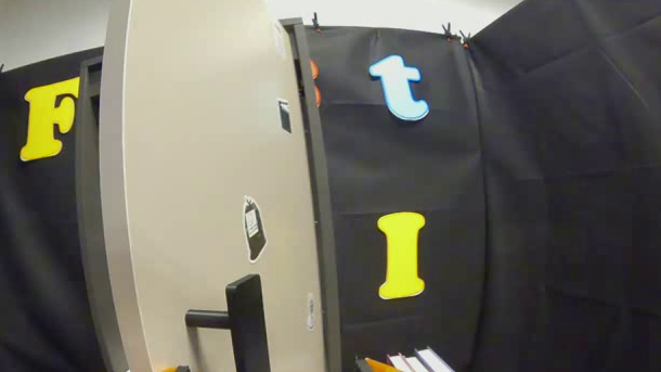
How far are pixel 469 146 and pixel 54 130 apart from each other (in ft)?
4.42

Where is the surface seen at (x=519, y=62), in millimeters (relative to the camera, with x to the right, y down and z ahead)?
(603, -433, 899)

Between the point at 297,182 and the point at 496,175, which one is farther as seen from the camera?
the point at 496,175

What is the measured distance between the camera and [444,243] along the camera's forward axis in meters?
1.05

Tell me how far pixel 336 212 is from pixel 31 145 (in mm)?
997

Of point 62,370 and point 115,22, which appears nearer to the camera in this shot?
point 115,22

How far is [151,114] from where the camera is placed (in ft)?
0.47

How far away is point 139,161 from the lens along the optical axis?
0.13 metres

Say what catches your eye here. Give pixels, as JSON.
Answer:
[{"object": "door", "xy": [205, 247]}]

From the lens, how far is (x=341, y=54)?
3.612 ft

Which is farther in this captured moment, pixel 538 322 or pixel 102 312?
pixel 538 322

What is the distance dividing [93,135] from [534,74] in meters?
1.10

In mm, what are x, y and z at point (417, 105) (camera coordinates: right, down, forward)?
(296, -300, 1103)

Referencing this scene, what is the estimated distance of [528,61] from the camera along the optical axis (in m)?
0.86

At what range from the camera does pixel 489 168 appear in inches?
42.42

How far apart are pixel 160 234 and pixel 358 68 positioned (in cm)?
108.4

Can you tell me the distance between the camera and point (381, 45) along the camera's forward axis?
1.14m

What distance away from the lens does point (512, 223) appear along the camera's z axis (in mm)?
963
